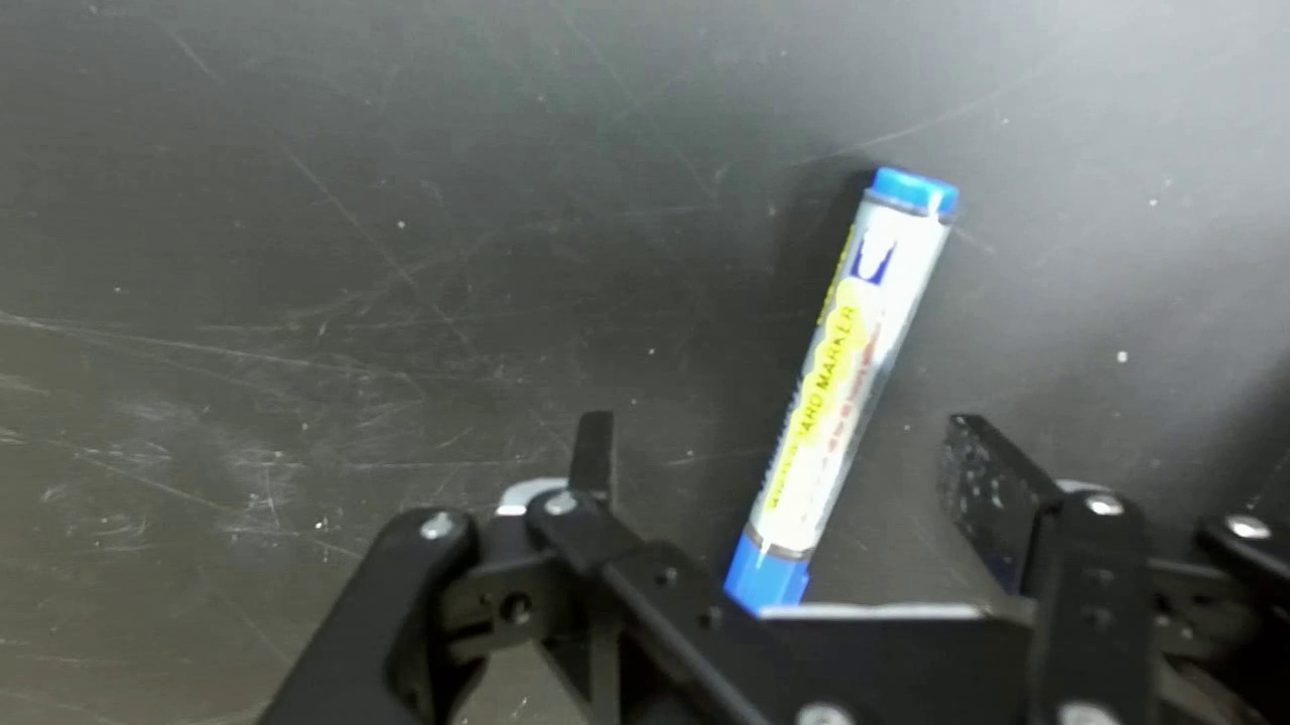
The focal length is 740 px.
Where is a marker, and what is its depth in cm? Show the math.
Location: (846, 373)
Edge pixels: (799, 378), (872, 407)
Size in the image = √((872 − 799)² + (407 − 378)²) = 79 px
Real size ≈ 1.7 cm
Depth = focal length × real size / size in the image = 740 × 1.7 / 79 = 15.9 cm
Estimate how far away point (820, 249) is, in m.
0.170
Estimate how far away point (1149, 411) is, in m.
0.181
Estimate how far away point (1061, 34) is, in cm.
15.2
